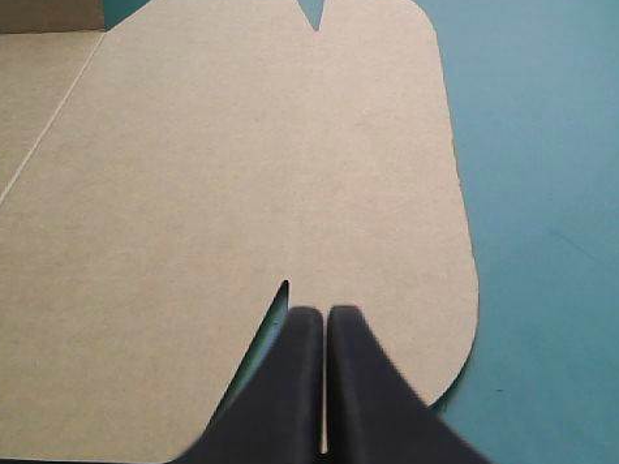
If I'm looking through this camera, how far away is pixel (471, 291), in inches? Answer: 13.3
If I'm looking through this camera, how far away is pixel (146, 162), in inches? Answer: 16.2
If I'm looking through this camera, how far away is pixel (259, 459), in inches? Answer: 2.9
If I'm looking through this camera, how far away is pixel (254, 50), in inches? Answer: 19.8
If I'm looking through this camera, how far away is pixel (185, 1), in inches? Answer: 22.1
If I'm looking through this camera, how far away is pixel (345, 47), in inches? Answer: 20.0
